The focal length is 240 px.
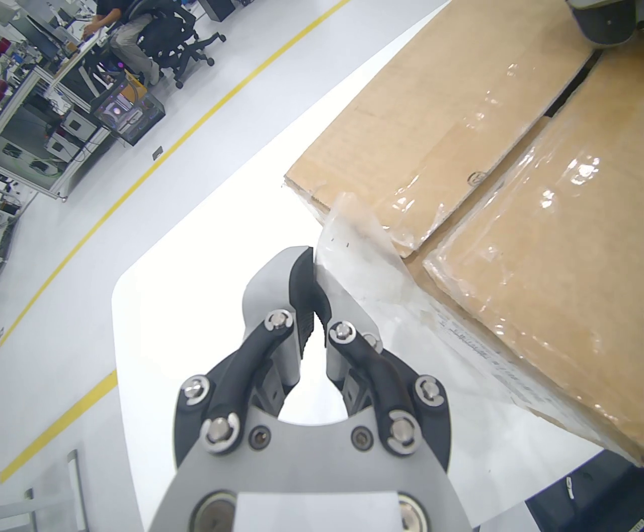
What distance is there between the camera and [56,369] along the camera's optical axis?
1.544 metres

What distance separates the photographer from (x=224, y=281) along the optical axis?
0.394m

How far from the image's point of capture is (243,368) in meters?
0.076

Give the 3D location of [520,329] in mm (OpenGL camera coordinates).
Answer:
(87, -26, -96)

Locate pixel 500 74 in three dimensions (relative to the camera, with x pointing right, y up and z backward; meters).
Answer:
(0.115, 0.119, -0.135)

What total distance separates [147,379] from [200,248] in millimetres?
243

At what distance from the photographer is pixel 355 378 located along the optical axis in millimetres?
80

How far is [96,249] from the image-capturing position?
5.996 ft

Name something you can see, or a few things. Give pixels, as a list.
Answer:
- loose clear tape strip (351, 241)

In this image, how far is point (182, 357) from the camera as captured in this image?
14.86 inches

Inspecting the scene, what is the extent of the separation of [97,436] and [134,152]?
2.247 metres

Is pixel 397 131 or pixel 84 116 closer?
pixel 397 131

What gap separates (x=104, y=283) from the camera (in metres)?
1.630

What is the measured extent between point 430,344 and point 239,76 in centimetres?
239.9

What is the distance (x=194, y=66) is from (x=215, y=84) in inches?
25.96

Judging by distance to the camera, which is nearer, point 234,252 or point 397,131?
point 397,131

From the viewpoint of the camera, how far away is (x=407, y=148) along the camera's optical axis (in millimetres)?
143

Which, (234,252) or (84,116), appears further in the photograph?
(84,116)
